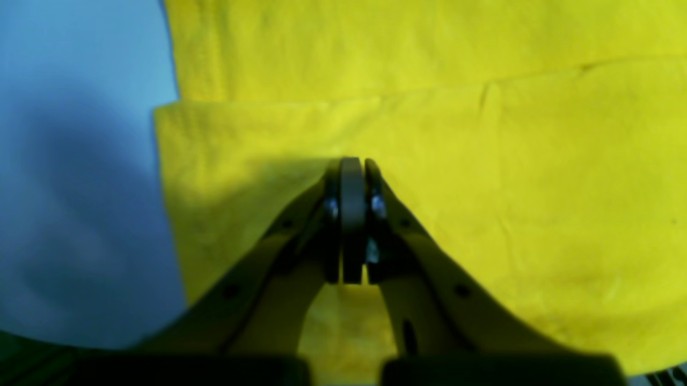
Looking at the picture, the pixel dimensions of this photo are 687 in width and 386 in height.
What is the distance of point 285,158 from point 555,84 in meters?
0.124

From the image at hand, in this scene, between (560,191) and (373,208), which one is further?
(560,191)

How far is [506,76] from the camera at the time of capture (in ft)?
0.421

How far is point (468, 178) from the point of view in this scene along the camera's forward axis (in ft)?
0.438

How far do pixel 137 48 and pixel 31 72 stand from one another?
0.060 metres

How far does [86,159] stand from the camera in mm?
139

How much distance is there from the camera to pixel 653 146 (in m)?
0.120

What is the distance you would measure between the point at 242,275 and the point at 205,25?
0.386 ft

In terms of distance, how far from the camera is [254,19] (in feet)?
0.419

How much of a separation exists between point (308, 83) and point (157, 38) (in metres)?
0.068

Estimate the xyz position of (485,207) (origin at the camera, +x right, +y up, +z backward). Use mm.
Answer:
(63, -5, -134)

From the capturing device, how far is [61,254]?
150mm

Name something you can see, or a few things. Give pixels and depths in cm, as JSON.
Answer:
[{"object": "yellow-looking cloth", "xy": [429, 160], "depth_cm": 13.5}]

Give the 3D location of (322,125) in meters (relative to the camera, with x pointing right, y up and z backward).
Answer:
(-0.012, 0.033, -0.135)

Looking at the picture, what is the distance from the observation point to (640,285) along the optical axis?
0.128 metres

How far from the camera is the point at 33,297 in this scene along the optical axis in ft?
0.518
